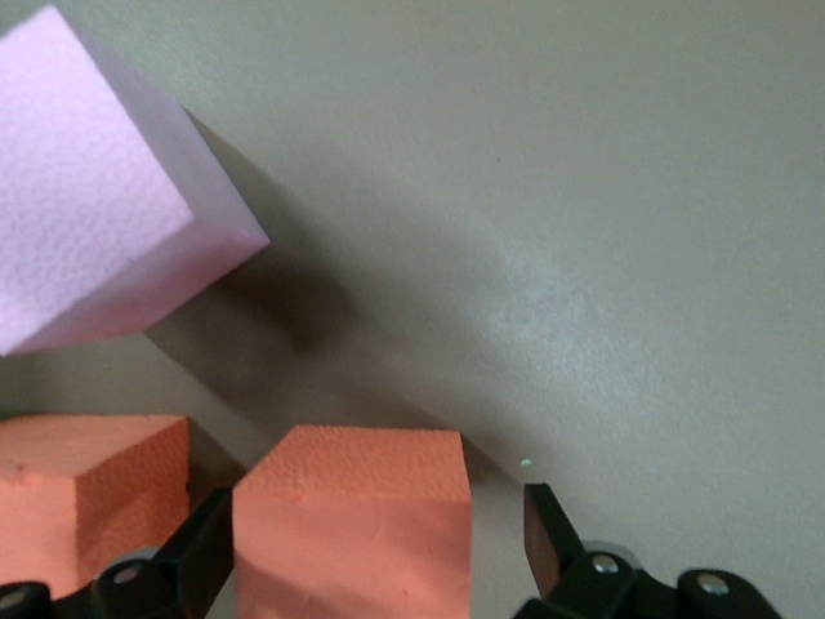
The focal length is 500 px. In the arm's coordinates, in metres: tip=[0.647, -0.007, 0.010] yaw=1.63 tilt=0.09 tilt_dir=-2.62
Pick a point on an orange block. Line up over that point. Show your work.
Orange block: pixel (351, 516)
Where the gripper would land: (382, 493)
Gap right in the image ≈ -0.004 m
Gap up in the image ≈ 0.010 m, after correcting for the viewing angle (in raw pixels, the point is below the landing spot)
Image right, in the arm's axes = (cos(yaw), sin(yaw)) = (cos(1.63), sin(1.63)) = (-0.059, 0.998)
Image up, in the arm's axes = (-sin(yaw), cos(yaw)) = (-0.998, -0.059)
Move = gap right · image right + gap up · image up = -0.004 · (-0.059, 0.998) + 0.010 · (-0.998, -0.059) = (-0.010, -0.005) m
Target = tip + move = (0.647, -0.007) + (-0.010, -0.005) = (0.637, -0.012) m
Distance to move = √((-0.010)² + (-0.005)²) = 0.011 m
Lined up already (within 0.02 m)? 0.011 < 0.02, so yes
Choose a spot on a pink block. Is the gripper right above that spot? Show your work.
Pink block: pixel (124, 218)
Where the gripper would land: (382, 493)
Gap right in the image ≈ -0.056 m
Gap up in the image ≈ 0.084 m
Image right, in the arm's axes = (cos(yaw), sin(yaw)) = (cos(1.63), sin(1.63)) = (-0.059, 0.998)
Image up, in the arm's axes = (-sin(yaw), cos(yaw)) = (-0.998, -0.059)
Move = gap right · image right + gap up · image up = -0.056 · (-0.059, 0.998) + 0.084 · (-0.998, -0.059) = (-0.081, -0.061) m
Target = tip + move = (0.647, -0.007) + (-0.081, -0.061) = (0.566, -0.068) m
Distance to move = √((-0.081)² + (-0.061)²) = 0.101 m
Lined up (within 0.02 m)? 0.101 ≥ 0.02, so no
